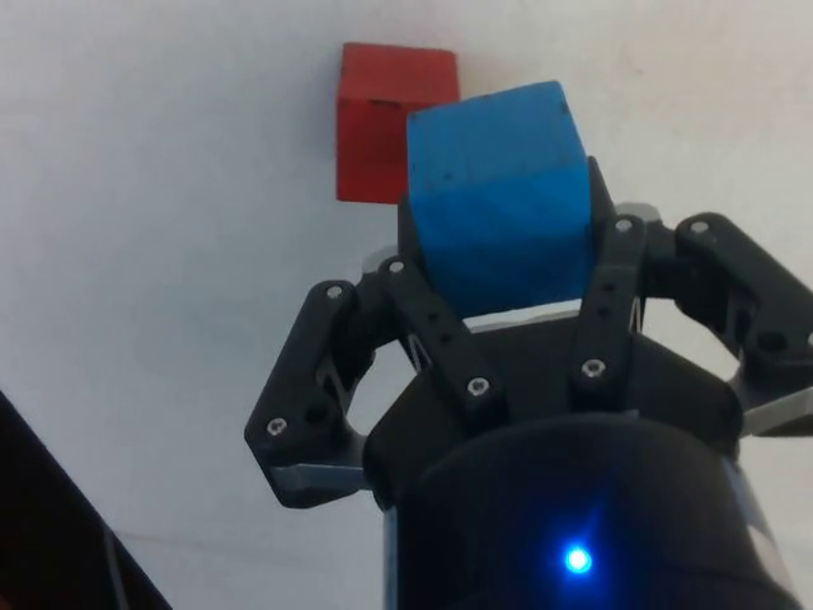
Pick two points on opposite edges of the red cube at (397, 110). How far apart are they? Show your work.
Actual size ≈ 6.8 cm
Opposite edges: (390, 204), (402, 47)
Apparent size = √((402 - 390)² + (204 - 47)²) = 157 px
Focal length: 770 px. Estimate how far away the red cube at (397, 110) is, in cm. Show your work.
Depth = focal length · actual size / apparent size = 770 · 6.8 / 157 = 33.4 cm
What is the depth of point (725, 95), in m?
0.350
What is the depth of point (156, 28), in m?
0.334
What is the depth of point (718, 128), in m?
0.361
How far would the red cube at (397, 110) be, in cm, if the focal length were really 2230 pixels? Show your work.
Depth = focal length · actual size / apparent size = 2230 · 6.8 / 157 = 96.6 cm
